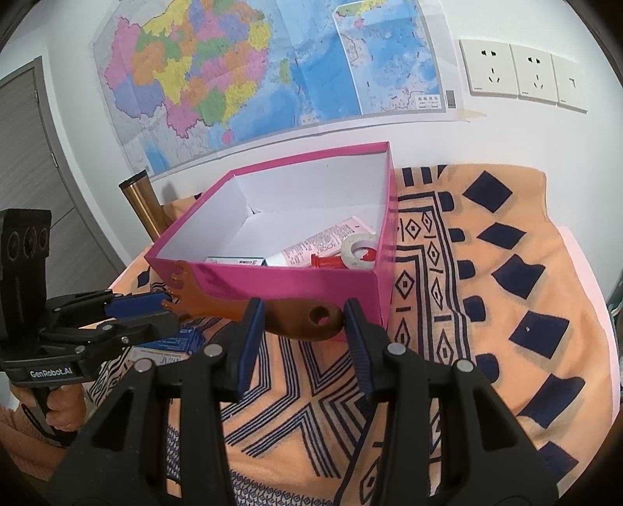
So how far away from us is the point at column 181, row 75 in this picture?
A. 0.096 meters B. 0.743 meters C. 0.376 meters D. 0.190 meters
C.

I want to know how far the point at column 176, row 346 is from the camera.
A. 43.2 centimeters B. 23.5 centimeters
B.

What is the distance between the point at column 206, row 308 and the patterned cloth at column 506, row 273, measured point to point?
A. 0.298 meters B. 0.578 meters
A.

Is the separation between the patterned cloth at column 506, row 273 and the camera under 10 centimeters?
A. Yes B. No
B.

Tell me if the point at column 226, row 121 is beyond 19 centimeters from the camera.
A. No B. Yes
B.

